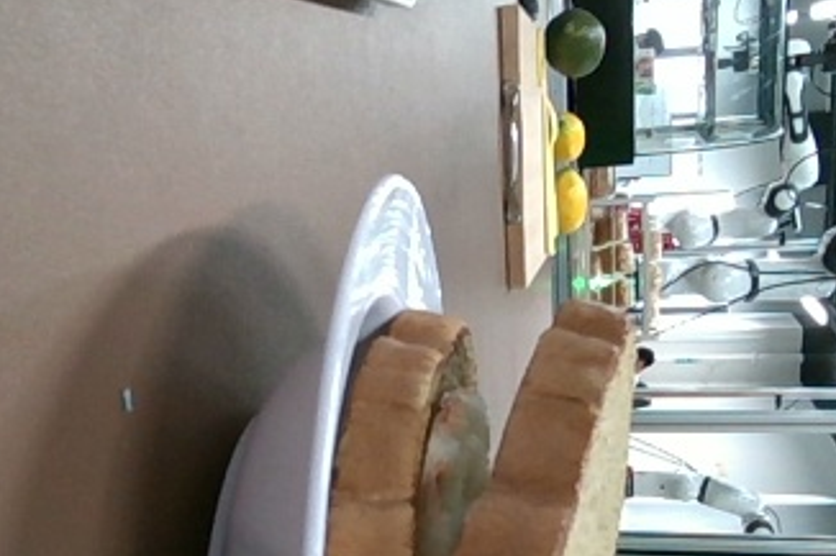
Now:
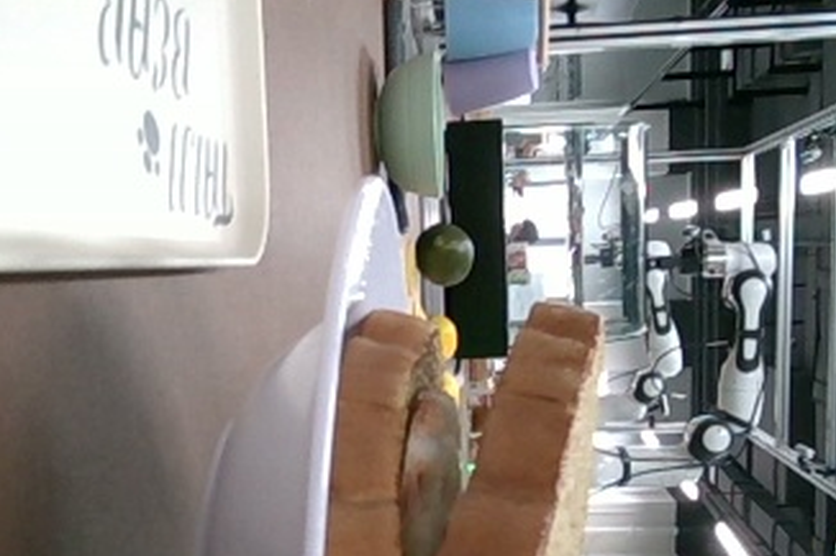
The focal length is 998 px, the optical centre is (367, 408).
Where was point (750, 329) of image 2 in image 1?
out of view
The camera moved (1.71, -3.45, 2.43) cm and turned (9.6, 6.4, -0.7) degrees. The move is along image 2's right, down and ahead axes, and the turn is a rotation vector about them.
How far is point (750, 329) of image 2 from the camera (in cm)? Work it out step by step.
Same point in image 1: out of view, so can't triangulate
Depth by eye ≈ 244.5 cm
